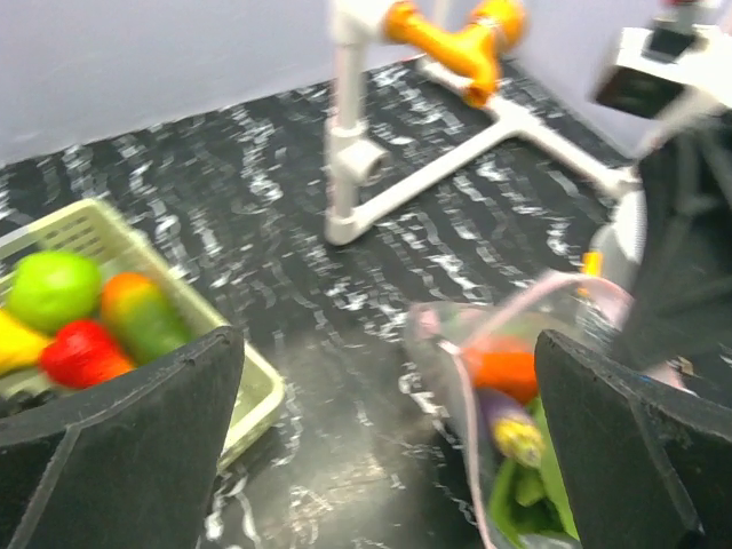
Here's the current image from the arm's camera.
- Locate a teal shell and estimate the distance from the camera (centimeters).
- I can't spot any teal shell.
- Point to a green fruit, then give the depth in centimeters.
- [54, 288], 45 centimeters
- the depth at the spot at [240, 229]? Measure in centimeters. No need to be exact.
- 61 centimeters, roughly.
